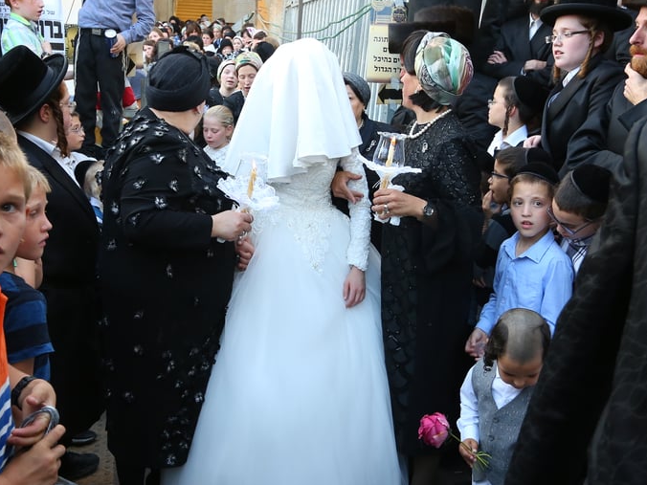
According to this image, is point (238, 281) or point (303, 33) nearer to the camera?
point (238, 281)

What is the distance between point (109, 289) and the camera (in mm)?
3307

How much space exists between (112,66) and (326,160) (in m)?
5.37

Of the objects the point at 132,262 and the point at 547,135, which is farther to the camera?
the point at 547,135

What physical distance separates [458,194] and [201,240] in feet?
4.16

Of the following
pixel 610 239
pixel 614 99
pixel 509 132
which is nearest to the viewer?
pixel 610 239

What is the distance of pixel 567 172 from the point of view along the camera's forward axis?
134 inches

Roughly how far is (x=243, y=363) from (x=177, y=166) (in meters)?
0.94

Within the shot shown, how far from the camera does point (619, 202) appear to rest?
1.45 metres

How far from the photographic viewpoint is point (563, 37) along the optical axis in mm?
3903

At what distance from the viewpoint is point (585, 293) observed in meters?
1.53

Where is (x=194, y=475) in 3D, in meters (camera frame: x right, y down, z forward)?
(-0.59, 1.06, 3.37)

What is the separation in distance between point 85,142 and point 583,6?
539 cm

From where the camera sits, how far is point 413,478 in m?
3.72

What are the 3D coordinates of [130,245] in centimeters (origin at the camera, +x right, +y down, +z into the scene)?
(-86, 1, 327)

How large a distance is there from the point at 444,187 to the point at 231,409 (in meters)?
1.44

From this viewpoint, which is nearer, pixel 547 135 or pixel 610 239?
pixel 610 239

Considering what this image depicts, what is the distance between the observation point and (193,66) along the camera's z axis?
337cm

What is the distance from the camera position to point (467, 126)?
4.88 metres

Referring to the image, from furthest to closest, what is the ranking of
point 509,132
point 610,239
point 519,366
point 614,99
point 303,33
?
1. point 303,33
2. point 509,132
3. point 614,99
4. point 519,366
5. point 610,239

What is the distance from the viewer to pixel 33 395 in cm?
198

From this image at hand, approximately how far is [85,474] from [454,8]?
3.65 meters

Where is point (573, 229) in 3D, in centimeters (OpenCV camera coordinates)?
(113, -6, 338)
